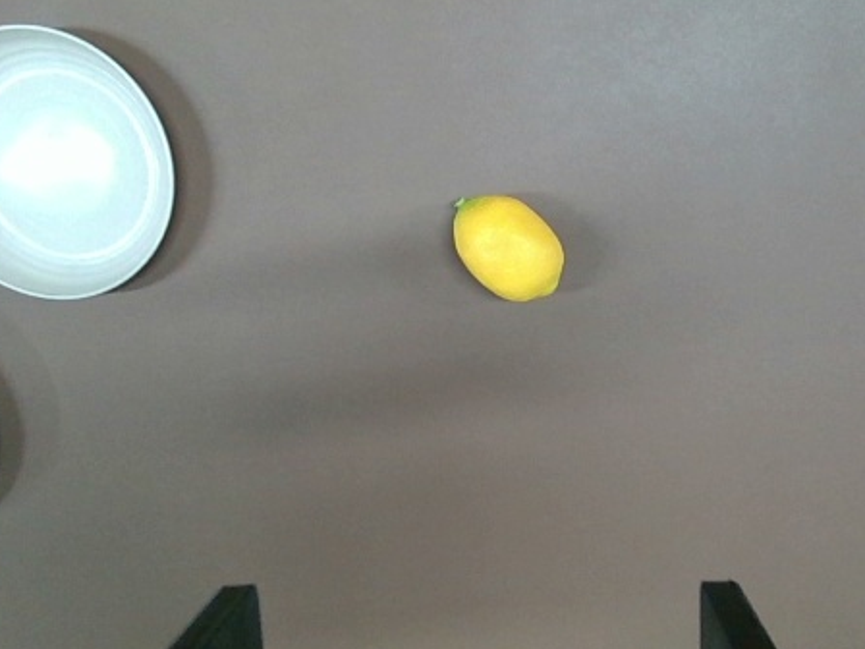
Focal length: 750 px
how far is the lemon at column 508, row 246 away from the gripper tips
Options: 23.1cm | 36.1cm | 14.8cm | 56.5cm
36.1cm

